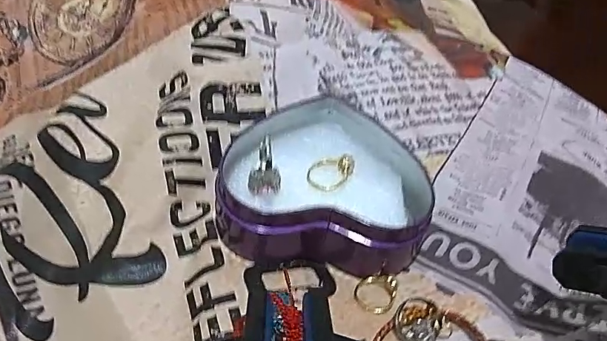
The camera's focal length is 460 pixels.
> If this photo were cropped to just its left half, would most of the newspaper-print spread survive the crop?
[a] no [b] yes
[b] yes
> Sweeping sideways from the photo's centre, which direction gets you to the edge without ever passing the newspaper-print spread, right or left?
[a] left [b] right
[b] right
